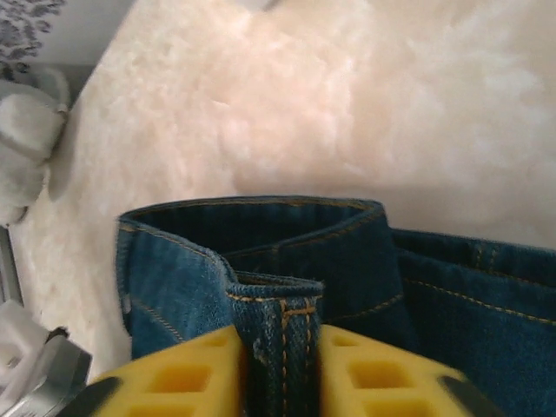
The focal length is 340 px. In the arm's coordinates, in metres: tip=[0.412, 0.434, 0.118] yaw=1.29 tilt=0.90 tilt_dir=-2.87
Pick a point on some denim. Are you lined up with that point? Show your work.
Denim: pixel (478, 326)
Going straight down, the gripper lands at: (280, 341)
Gap right in the picture ≈ 0.041 m
Gap up in the picture ≈ 0.001 m
Picture right, in the arm's axes = (cos(yaw), sin(yaw)) = (cos(1.29), sin(1.29)) = (0.277, 0.961)
Picture up, in the arm's axes = (-sin(yaw), cos(yaw)) = (-0.961, 0.277)
Move = gap right · picture right + gap up · picture up = 0.041 · (0.277, 0.961) + 0.001 · (-0.961, 0.277) = (0.010, 0.040) m
Goal = tip + move = (0.412, 0.434) + (0.010, 0.040) = (0.422, 0.474) m
Distance to move = √(0.010² + 0.040²) = 0.041 m
Lined up (within 0.02 m)? 0.041 ≥ 0.02, so no
